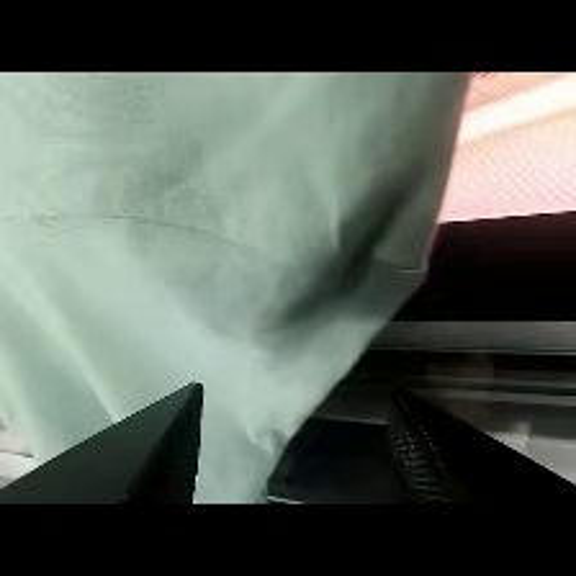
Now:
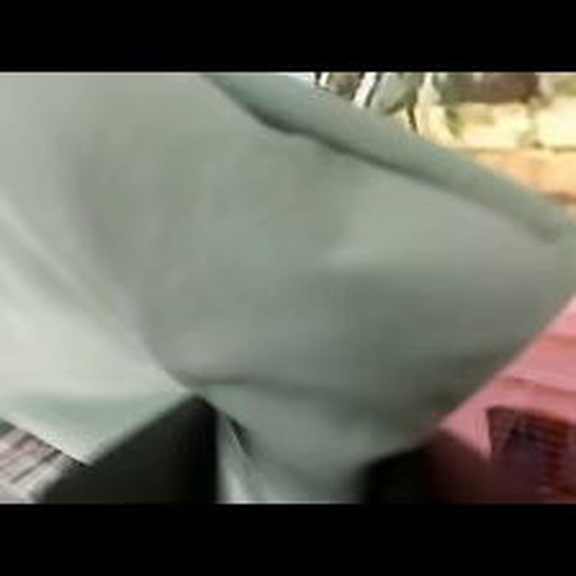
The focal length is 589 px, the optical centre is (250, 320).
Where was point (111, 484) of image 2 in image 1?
on the gripper
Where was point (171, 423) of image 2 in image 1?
on the gripper
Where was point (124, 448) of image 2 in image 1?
on the gripper
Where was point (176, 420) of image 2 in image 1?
on the gripper
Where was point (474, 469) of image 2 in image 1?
on the gripper
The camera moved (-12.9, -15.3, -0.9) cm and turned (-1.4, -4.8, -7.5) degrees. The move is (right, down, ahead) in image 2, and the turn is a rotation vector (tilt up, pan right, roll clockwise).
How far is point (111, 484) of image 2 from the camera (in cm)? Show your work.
In image 1: it moves with the camera, so can't triangulate
Estimated depth ≈ 10.8 cm
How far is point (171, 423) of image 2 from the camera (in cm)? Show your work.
In image 1: it moves with the camera, so can't triangulate
Estimated depth ≈ 13.9 cm
